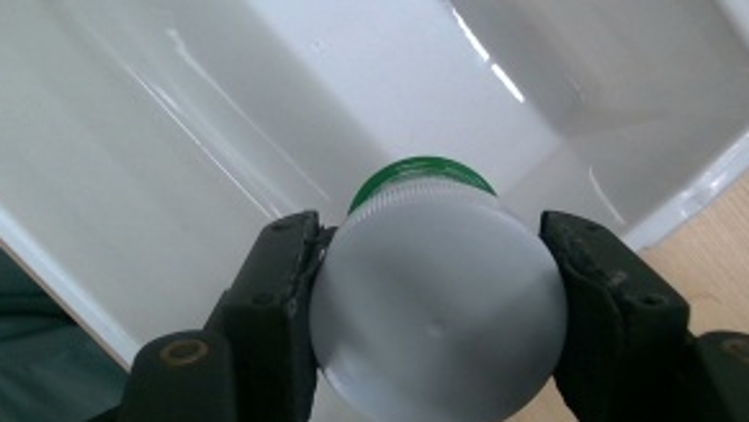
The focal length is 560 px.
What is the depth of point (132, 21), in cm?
26.0
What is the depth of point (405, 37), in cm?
25.0
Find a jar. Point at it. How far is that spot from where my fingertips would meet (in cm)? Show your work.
Where the fingertips would meet: pixel (429, 258), depth ~ 11.2 cm
Jar: pixel (433, 310), depth ~ 8.4 cm
Ahead = object depth - fingertip depth = 8.4 - 11.2 = -2.8 cm
Right of the fingertips ~ -0.2 cm
Down from the fingertips ~ 0.6 cm
Distance = sqrt(ahead**2 + right**2 + down**2) = sqrt((-2.8)**2 + (-0.2)**2 + 0.6**2) = 2.9 cm
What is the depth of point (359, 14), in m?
0.250
